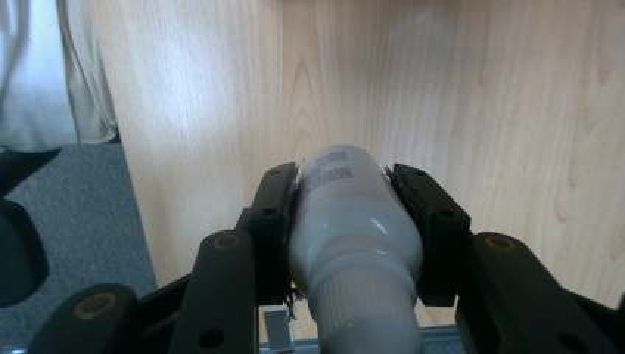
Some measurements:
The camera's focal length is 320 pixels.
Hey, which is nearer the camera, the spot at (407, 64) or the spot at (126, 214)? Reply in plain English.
Looking at the spot at (407, 64) and the spot at (126, 214), the camera sits closer to the spot at (407, 64).

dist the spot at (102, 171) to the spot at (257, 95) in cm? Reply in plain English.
The direct distance between the spot at (102, 171) and the spot at (257, 95) works out to 75.2 cm.

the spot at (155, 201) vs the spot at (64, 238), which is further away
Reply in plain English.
In this photo, of the spot at (155, 201) and the spot at (64, 238), the more distant one is the spot at (64, 238).

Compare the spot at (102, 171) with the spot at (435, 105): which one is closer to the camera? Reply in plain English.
Of the spot at (435, 105) and the spot at (102, 171), the one nearer the lens is the spot at (435, 105).

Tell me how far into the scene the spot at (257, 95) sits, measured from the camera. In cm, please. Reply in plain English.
From the viewpoint of this photo, the spot at (257, 95) is 21.8 cm away.

